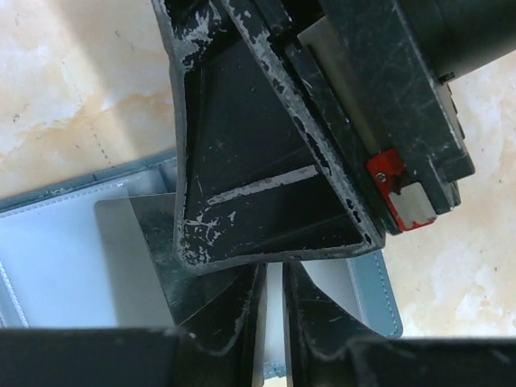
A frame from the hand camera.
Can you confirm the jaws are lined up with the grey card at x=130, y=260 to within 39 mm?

no

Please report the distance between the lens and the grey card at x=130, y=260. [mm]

148 mm

